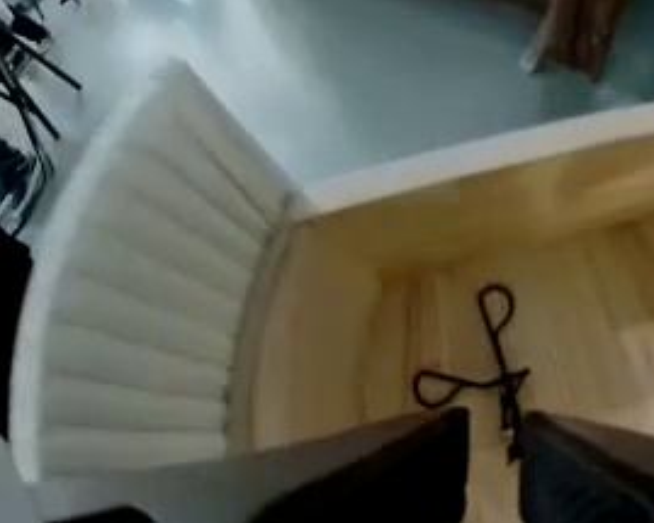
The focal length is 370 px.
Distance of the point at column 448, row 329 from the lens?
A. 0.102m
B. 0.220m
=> B.
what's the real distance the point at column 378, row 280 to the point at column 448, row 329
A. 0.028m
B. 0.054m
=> B.
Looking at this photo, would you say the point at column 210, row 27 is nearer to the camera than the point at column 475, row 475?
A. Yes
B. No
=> B.
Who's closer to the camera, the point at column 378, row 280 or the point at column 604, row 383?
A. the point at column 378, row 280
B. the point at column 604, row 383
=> B.
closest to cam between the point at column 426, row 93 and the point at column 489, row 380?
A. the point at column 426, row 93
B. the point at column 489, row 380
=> B.
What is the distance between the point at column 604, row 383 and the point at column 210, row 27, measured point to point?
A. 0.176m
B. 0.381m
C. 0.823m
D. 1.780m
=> D.
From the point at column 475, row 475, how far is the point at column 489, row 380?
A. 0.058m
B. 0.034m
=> A.
